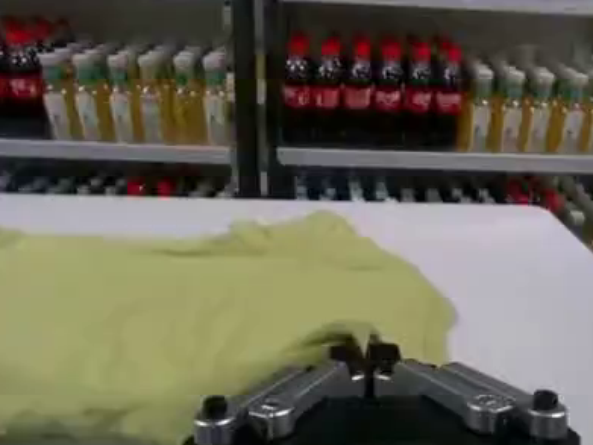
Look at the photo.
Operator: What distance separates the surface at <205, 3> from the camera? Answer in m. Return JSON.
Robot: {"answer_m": 1.413}
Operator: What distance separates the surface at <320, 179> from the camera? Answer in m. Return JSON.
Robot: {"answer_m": 1.443}
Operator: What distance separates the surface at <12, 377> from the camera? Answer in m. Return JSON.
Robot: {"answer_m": 0.392}
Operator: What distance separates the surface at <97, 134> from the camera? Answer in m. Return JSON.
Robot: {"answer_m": 1.265}
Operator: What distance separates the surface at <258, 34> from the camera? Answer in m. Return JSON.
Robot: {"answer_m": 1.059}
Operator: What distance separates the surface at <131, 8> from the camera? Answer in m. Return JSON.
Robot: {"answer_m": 1.437}
